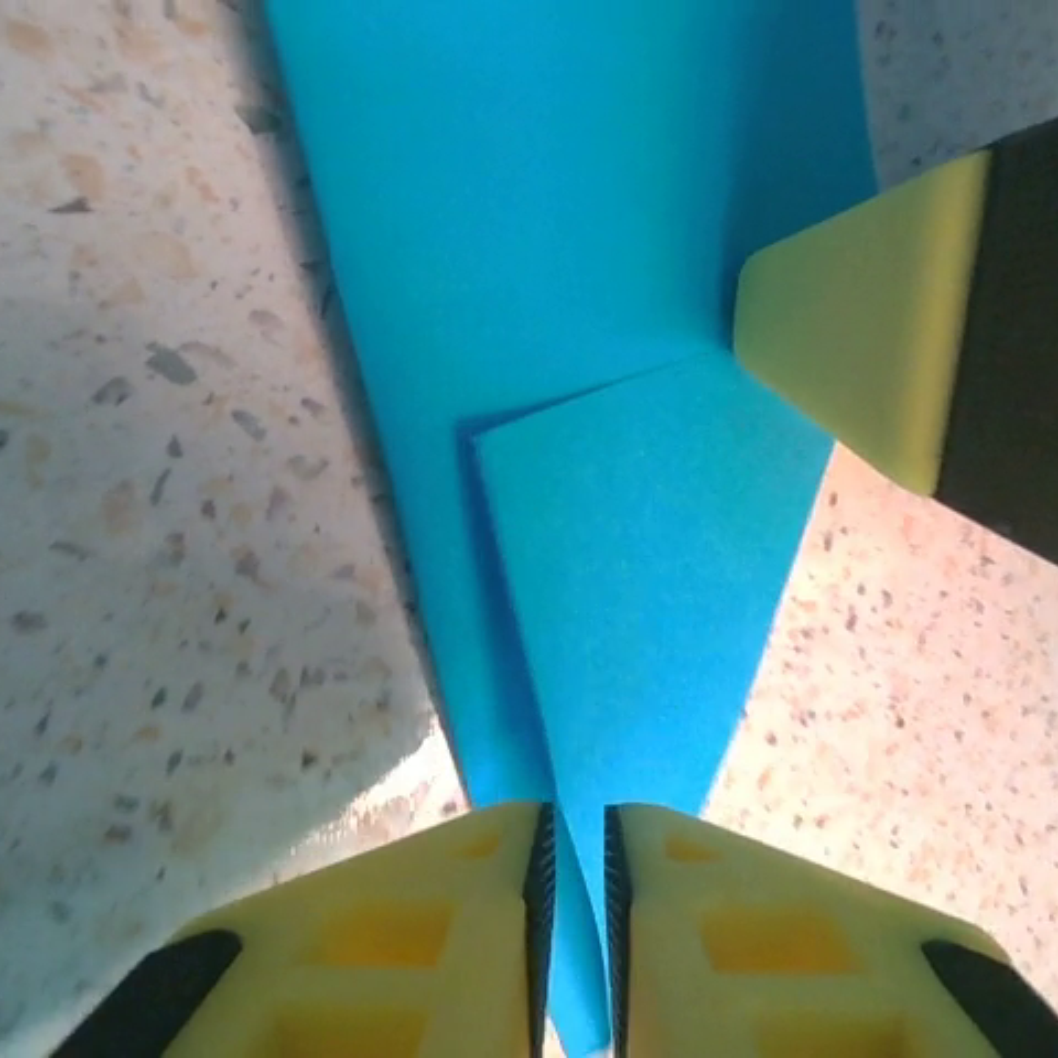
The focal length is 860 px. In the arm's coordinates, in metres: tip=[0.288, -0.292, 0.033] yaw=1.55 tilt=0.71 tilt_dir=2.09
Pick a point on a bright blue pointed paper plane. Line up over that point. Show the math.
Bright blue pointed paper plane: pixel (552, 177)
Going straight down, the gripper lands at: (481, 774)
Offset right in the image ≈ 0.010 m
Offset up in the image ≈ 0.075 m
Image right, in the arm's axes = (cos(yaw), sin(yaw)) = (cos(1.55), sin(1.55)) = (0.021, 1.000)
Image up, in the arm's axes = (-sin(yaw), cos(yaw)) = (-1.000, 0.021)
Move = offset right * image right + offset up * image up = 0.010 * (0.021, 1.000) + 0.075 * (-1.000, 0.021) = (-0.075, 0.012) m
Target = tip + move = (0.288, -0.292) + (-0.075, 0.012) = (0.213, -0.280) m
Distance to move = sqrt((-0.075)^2 + 0.012^2) = 0.076 m
Lined up before moving (within 0.02 m)? 0.076 >= 0.02, so no
